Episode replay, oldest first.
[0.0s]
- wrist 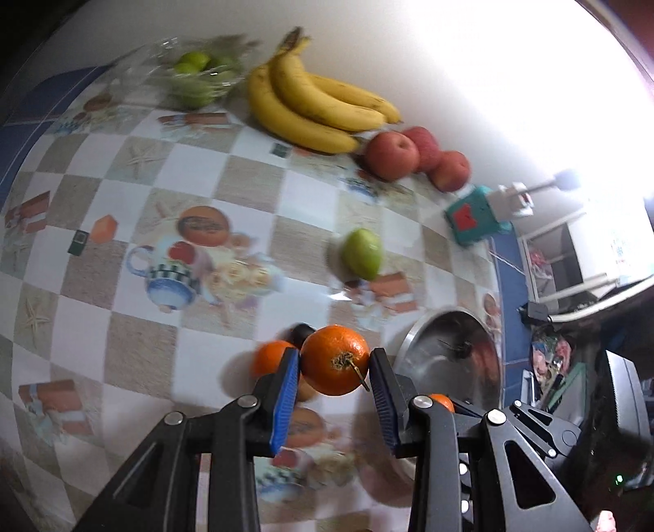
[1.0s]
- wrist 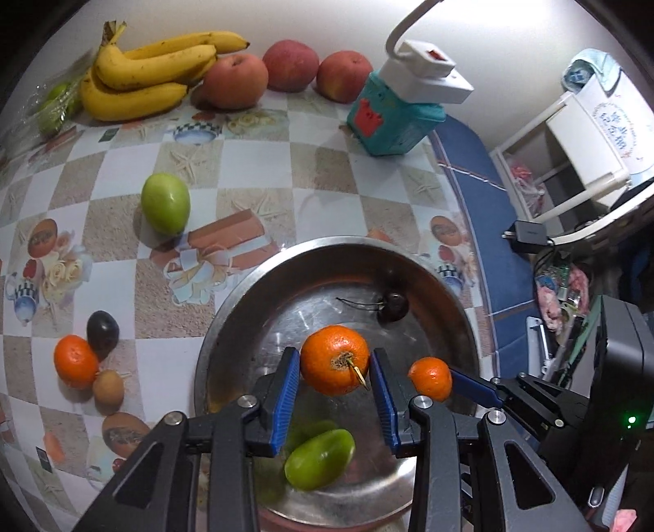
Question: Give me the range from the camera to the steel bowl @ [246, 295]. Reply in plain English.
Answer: In this image, the depth of the steel bowl @ [246, 295] is roughly 149 mm.

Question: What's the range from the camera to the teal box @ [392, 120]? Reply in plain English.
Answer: Seen from the camera, the teal box @ [392, 120] lies at a depth of 210 mm.

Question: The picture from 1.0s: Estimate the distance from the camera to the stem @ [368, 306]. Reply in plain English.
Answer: Looking through the camera, the stem @ [368, 306] is about 213 mm away.

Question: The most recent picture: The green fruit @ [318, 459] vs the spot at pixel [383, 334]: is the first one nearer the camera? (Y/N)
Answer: Y

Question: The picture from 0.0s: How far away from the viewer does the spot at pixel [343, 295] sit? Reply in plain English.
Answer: The spot at pixel [343, 295] is at a depth of 256 mm.

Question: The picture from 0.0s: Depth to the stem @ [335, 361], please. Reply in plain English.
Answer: The camera sees the stem @ [335, 361] at a depth of 118 mm.

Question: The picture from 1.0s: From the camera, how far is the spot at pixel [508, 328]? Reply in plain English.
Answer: The estimated depth of the spot at pixel [508, 328] from the camera is 284 mm.

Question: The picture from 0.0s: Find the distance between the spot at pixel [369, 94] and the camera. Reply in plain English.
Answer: From the lens, the spot at pixel [369, 94] is about 269 mm away.

